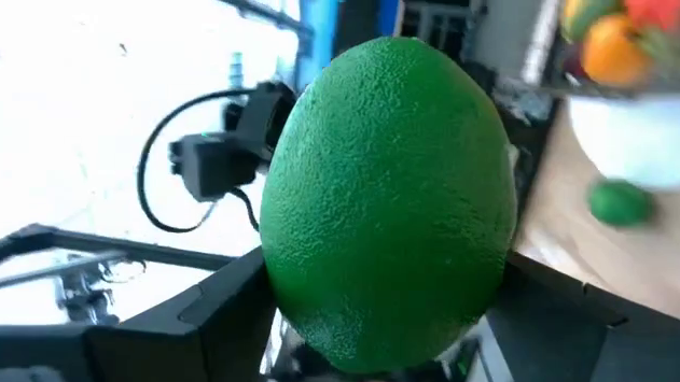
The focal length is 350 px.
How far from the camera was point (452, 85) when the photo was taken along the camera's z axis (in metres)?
0.074

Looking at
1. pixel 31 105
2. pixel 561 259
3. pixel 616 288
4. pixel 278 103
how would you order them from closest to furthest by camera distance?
pixel 278 103 < pixel 616 288 < pixel 561 259 < pixel 31 105

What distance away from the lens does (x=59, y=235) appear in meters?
0.786

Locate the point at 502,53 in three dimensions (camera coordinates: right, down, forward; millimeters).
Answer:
(1473, -1248, 3134)

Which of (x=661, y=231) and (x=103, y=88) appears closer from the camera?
(x=661, y=231)

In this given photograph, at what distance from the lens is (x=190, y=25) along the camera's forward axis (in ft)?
10.305

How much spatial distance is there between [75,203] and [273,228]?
3.078m

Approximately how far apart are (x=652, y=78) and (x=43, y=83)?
2.829 m

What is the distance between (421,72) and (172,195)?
135.51 inches

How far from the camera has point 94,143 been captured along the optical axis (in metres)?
2.537

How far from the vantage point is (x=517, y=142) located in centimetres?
61.8

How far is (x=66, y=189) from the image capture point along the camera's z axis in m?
2.415

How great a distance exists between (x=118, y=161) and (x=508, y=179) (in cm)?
323.4

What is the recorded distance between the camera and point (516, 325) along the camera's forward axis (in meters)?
0.082

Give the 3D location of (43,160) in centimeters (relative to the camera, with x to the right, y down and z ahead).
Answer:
(-191.5, -19.5, 223.2)

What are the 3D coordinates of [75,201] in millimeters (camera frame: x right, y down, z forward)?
(-1911, 78, 2499)

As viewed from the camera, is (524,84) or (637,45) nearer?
(637,45)

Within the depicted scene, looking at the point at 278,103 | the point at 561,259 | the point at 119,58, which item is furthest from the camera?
the point at 119,58

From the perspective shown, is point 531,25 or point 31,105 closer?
point 31,105

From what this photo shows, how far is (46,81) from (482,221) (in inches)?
112.36

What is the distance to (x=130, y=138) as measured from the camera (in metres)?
2.829

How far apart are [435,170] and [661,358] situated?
0.145ft

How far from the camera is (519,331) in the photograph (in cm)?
8.1
